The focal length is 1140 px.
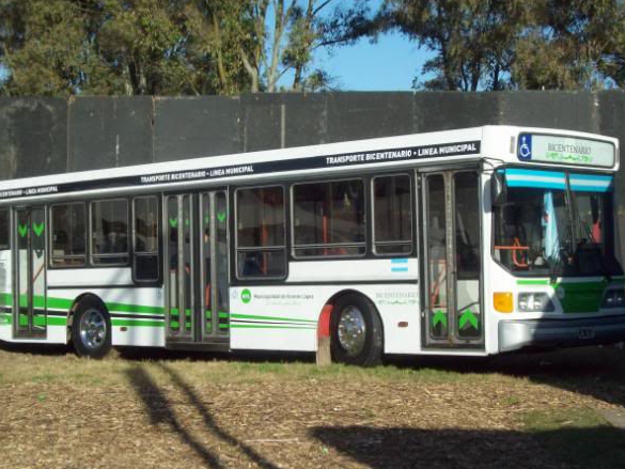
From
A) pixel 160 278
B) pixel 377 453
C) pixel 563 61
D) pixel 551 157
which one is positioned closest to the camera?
pixel 377 453

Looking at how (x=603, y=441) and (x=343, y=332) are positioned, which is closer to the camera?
(x=603, y=441)

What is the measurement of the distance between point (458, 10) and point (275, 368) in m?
24.1

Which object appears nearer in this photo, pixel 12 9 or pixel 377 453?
pixel 377 453

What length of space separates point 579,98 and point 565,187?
6.92 metres

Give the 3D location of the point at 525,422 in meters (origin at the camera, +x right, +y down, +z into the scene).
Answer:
(1.82, 1.61, 9.79)

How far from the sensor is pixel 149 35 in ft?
117

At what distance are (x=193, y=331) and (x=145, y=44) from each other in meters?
21.2

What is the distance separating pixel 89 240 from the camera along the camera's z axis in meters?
17.6

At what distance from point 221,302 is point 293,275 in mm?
1434

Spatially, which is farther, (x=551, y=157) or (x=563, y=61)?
(x=563, y=61)

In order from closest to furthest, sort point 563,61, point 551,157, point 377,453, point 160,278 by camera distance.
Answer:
1. point 377,453
2. point 551,157
3. point 160,278
4. point 563,61

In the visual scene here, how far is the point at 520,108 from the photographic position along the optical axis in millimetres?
20364

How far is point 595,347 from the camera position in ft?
56.1

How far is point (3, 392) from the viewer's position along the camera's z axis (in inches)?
483

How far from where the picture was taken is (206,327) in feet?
52.6

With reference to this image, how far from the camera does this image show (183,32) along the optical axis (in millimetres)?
35270

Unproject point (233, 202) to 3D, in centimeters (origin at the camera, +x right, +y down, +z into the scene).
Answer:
(-109, -44, 1574)

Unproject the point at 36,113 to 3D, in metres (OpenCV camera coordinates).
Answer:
(-5.64, -2.47, 23.43)

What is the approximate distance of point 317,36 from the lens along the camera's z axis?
130ft

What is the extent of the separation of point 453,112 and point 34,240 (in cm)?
785

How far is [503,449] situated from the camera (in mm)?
8609

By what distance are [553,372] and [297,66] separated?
24741 millimetres
